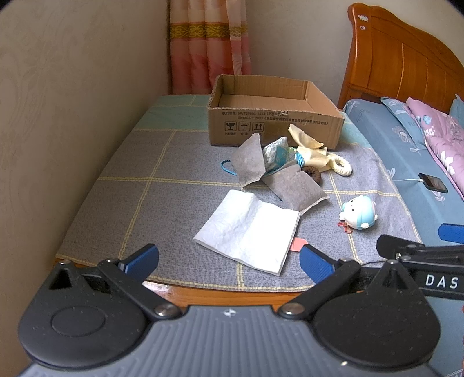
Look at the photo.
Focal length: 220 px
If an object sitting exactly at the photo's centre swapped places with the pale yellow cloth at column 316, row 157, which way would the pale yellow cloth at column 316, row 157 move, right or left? Left
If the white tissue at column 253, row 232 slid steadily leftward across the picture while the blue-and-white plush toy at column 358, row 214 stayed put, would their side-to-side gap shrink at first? No
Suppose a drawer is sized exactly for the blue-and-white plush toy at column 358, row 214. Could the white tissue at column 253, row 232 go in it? No
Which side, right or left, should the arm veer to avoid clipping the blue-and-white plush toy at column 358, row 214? Left
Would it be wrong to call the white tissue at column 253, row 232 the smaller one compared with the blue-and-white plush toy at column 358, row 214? Yes
